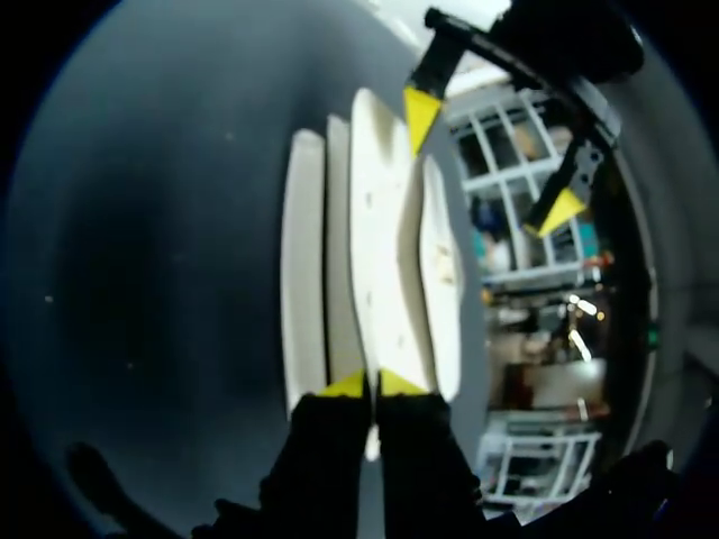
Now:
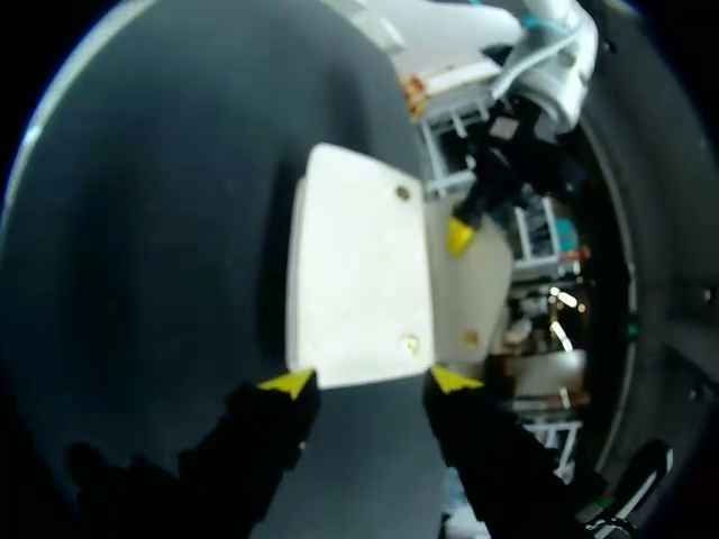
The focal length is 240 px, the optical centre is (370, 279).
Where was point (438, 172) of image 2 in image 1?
[459, 176]
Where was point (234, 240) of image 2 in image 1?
[227, 209]
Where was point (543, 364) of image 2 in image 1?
[561, 374]
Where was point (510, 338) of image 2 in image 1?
[529, 347]
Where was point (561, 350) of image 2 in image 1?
[579, 360]
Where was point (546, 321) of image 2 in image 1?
[565, 330]
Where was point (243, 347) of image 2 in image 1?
[235, 375]
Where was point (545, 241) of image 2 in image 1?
[568, 247]
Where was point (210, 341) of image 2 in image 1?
[182, 365]
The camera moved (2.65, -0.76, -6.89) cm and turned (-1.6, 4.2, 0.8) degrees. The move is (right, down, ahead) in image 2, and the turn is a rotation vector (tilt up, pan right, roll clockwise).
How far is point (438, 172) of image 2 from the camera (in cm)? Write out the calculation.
Same point in image 1: (459, 176)
Lens distortion: too large to triangulate
Estimated depth ≈ 283.6 cm
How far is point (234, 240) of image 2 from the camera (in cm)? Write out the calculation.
Same point in image 1: (227, 209)
Lens distortion: too large to triangulate
Estimated depth ≈ 16.7 cm
